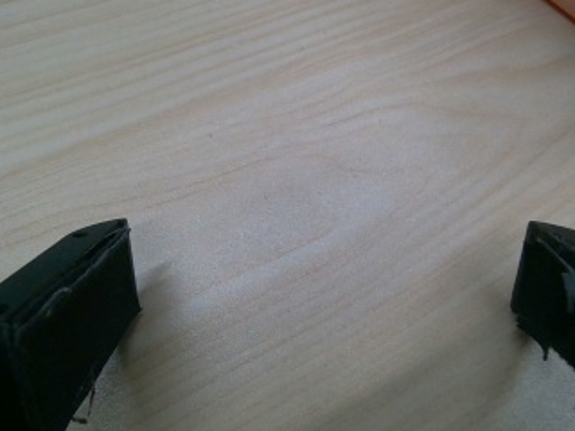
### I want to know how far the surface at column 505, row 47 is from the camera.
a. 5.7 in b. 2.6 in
a

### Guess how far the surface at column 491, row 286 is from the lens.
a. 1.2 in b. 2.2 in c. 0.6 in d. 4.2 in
d

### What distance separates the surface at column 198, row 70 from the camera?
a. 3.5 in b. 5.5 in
b

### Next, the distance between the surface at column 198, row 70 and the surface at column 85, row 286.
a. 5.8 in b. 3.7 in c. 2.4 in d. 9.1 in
b

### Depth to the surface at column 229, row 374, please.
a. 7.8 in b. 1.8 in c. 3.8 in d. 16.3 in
c

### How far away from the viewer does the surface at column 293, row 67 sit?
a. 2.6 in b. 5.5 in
b

